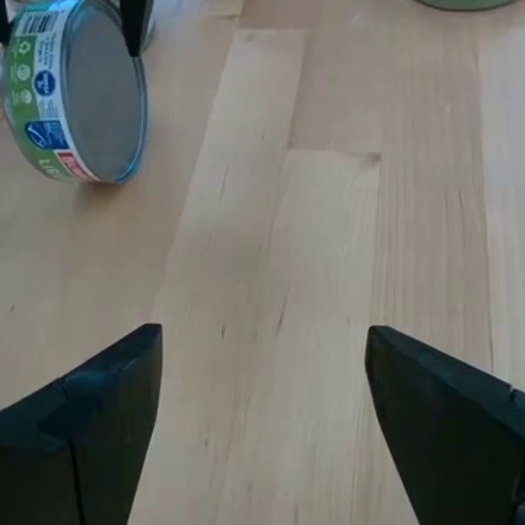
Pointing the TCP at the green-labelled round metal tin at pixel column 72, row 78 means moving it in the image up.
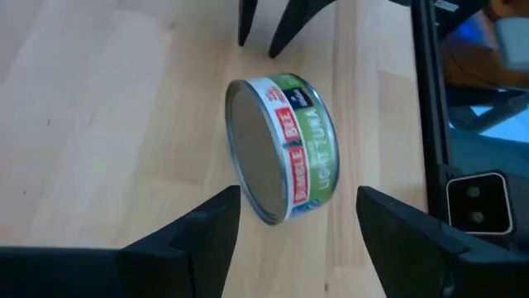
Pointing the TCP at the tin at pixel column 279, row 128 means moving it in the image up.
